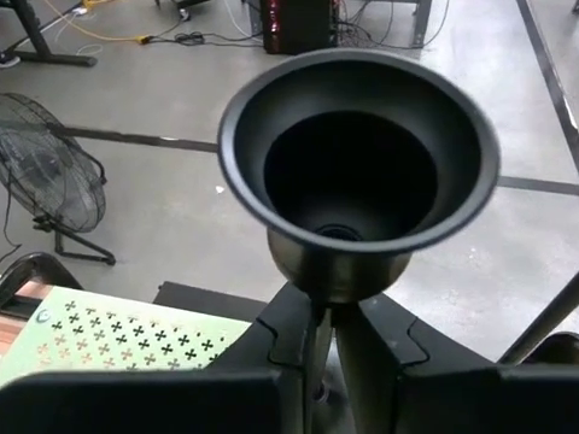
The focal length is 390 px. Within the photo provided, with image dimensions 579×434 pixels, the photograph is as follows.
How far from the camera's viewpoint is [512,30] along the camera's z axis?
2585mm

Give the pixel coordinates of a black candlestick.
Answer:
(358, 169)

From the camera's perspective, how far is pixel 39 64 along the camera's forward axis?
267.7 cm

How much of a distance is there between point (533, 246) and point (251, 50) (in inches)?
82.41

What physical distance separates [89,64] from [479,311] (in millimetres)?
2734

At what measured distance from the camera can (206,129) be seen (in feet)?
6.812

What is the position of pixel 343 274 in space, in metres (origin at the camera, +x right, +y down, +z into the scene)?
(0.009, 0.009, 0.063)

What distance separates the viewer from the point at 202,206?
168.3cm

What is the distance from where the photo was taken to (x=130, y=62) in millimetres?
2629

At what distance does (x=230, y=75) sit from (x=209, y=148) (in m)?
0.739

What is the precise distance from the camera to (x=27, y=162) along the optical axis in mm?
1324

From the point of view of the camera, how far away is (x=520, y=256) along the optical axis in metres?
1.409

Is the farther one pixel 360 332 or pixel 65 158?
pixel 65 158

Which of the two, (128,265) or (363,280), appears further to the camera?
(128,265)

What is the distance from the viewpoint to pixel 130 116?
2194 millimetres

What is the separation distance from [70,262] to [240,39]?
77.48 inches

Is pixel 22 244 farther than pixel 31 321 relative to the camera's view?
Yes

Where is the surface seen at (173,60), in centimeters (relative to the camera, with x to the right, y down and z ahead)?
(-78.0, -104.8, 261.4)
